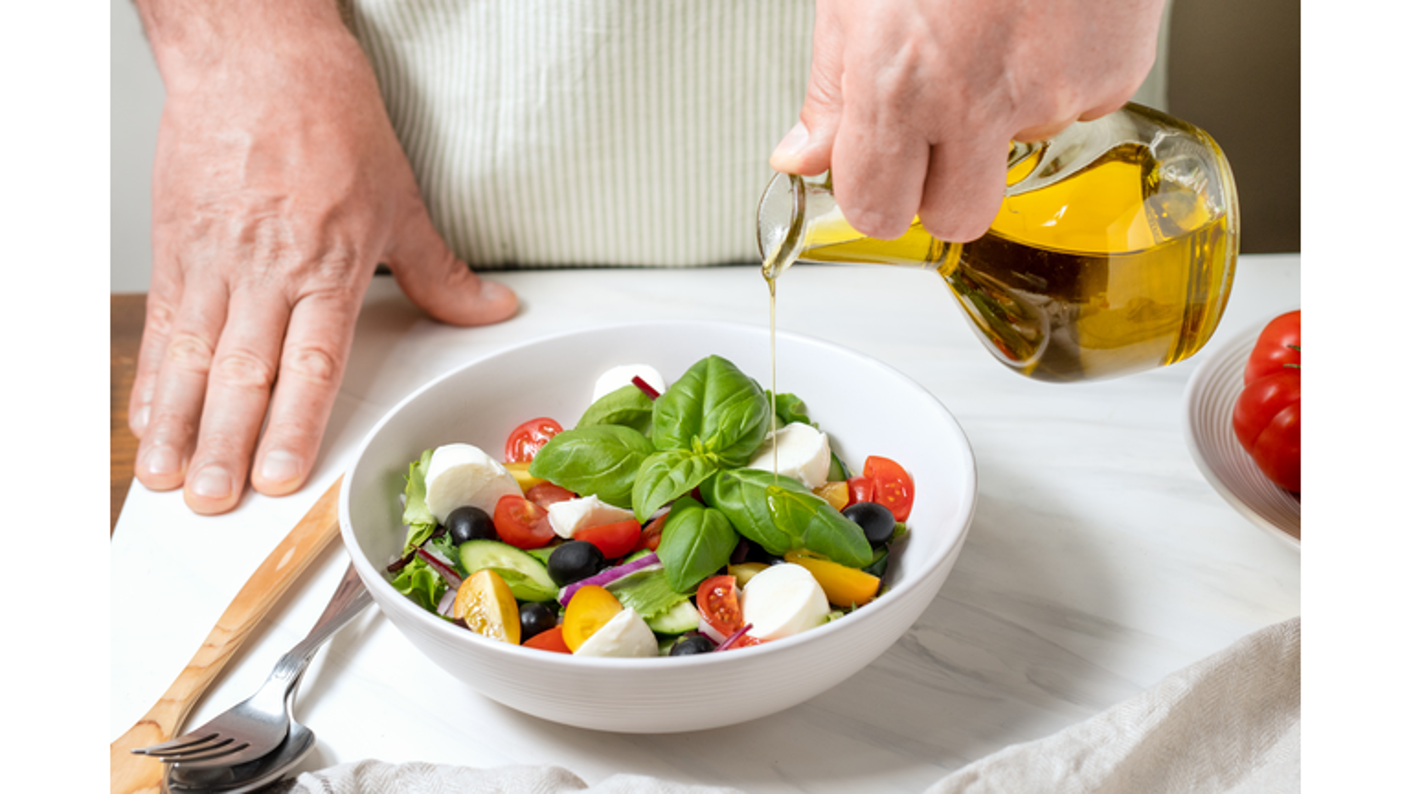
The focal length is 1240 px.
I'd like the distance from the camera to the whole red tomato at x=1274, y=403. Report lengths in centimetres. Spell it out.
Forty-four centimetres
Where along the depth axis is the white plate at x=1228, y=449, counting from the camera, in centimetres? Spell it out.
Forty-seven centimetres
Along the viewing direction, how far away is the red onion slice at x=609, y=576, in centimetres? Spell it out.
Forty-one centimetres
